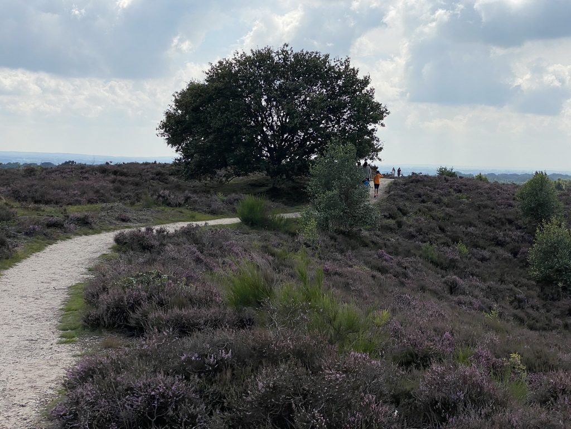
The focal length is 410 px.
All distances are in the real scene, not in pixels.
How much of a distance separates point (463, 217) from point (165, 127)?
2289 centimetres

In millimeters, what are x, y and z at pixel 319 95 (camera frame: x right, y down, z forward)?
(2348, -8287, 28547)

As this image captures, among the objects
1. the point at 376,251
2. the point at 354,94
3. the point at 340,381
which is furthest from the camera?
the point at 354,94

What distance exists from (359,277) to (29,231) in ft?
37.2

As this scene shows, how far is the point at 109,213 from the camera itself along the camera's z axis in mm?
18672

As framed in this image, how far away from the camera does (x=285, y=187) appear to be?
31.8 meters

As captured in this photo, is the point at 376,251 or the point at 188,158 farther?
the point at 188,158

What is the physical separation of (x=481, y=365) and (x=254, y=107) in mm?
25603

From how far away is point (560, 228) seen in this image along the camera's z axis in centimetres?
1964

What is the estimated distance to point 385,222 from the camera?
25000 mm

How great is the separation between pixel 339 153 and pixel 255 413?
17.9 meters

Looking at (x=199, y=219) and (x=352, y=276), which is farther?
(x=199, y=219)

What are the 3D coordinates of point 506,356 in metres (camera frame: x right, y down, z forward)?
(3.89, 2.49, 7.21)

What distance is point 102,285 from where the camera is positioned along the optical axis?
791cm

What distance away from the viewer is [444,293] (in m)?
15.3

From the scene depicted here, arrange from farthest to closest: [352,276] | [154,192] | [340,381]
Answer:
[154,192] > [352,276] > [340,381]

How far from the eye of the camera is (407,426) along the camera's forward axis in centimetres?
391

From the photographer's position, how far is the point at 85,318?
22.2 feet

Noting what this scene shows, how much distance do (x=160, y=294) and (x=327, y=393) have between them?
4304 millimetres

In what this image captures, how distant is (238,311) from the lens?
6.42m

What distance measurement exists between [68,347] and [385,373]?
4.43 m

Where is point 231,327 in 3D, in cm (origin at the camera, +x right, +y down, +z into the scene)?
(-73, 154, 560)

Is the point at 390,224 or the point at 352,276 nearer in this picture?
the point at 352,276
